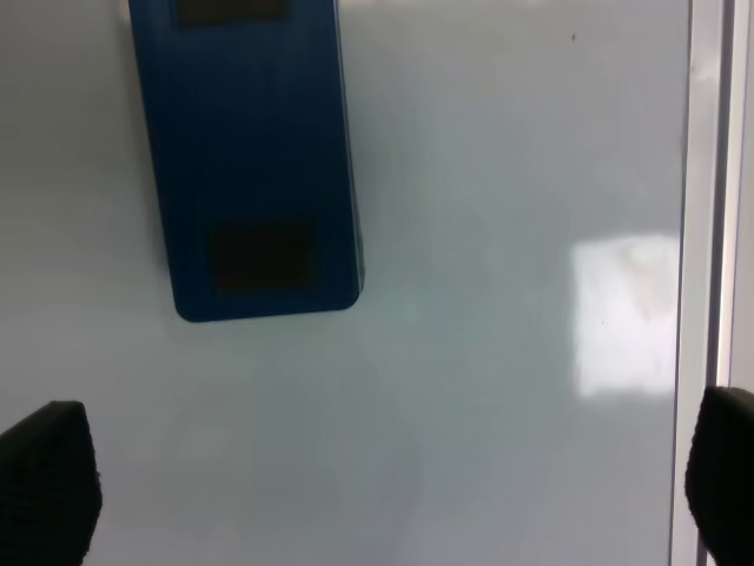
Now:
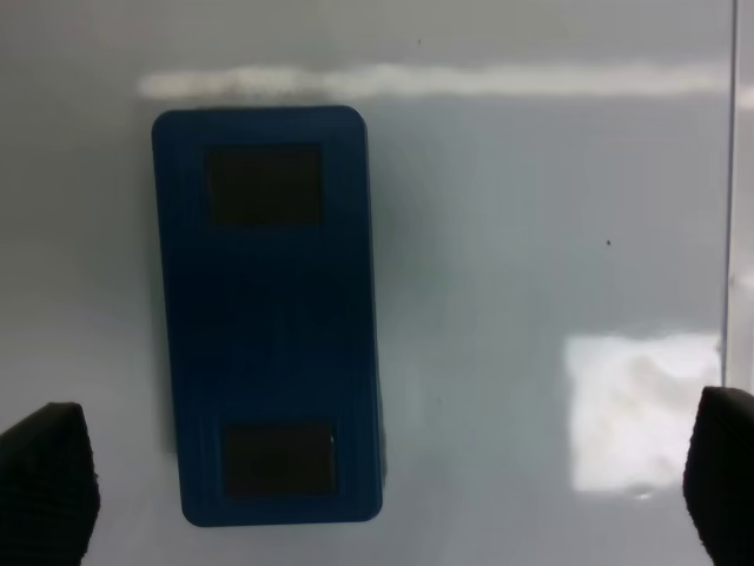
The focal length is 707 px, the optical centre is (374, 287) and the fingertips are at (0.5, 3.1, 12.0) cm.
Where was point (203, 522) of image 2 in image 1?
[195, 317]
